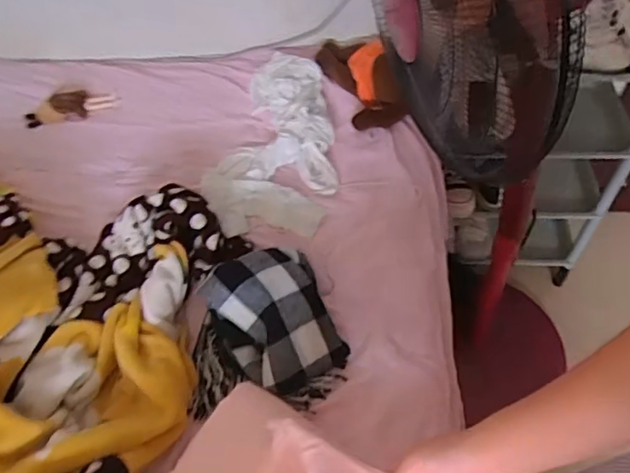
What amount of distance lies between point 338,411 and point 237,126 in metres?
0.68

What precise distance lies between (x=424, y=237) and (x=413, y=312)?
0.488 feet

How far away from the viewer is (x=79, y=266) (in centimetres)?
101.4

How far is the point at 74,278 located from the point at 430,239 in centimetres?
62.3

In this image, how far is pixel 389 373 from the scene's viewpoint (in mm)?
893

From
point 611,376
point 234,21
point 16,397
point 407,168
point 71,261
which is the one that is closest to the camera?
point 611,376

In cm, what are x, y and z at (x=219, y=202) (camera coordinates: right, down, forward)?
(-18.6, -6.6, 111.3)

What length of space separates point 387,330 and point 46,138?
888 millimetres

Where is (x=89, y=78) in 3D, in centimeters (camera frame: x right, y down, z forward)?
(-53.2, -37.1, 134.6)

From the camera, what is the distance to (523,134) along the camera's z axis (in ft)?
2.75

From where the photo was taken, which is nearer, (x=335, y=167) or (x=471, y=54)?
(x=471, y=54)

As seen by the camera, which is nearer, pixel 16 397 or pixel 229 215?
pixel 16 397

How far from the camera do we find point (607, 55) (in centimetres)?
100.2

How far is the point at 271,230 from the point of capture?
42.10 inches

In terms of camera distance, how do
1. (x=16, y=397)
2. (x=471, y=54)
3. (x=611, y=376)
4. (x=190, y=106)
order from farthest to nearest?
(x=190, y=106), (x=16, y=397), (x=471, y=54), (x=611, y=376)

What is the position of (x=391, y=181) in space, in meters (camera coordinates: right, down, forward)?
(0.148, -0.107, 1.105)

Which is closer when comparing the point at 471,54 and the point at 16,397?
the point at 471,54

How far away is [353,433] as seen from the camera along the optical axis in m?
0.81

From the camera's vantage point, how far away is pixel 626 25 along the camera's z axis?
3.394 ft

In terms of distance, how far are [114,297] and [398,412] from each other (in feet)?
1.63

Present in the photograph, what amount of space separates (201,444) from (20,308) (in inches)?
14.57

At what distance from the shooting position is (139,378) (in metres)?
0.80

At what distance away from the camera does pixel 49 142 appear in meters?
1.29
